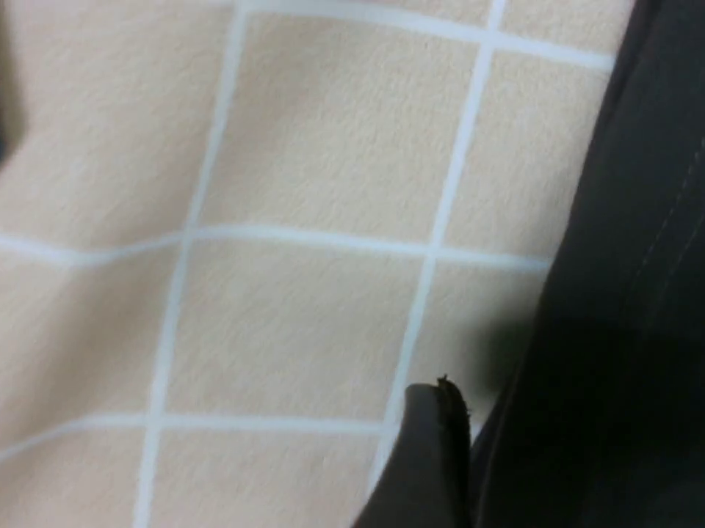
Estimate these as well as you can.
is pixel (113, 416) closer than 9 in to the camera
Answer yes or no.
Yes.

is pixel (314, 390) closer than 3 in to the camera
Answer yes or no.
No.

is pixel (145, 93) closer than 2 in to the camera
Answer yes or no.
No.

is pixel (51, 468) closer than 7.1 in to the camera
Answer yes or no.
Yes.

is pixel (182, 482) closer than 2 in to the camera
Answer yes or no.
No.

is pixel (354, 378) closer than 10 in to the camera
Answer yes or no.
Yes.

